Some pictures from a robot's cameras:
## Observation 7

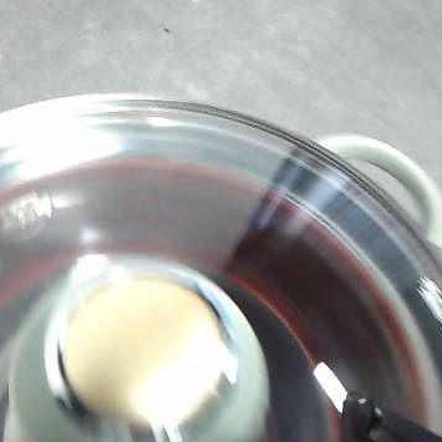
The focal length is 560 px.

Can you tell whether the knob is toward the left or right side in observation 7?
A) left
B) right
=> A
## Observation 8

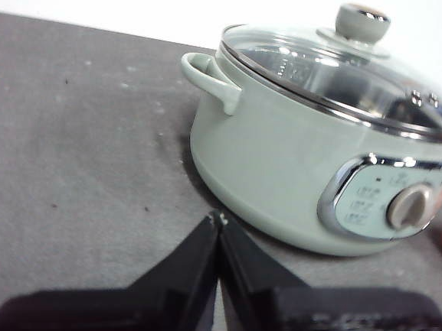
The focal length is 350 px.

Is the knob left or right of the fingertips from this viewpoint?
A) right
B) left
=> A
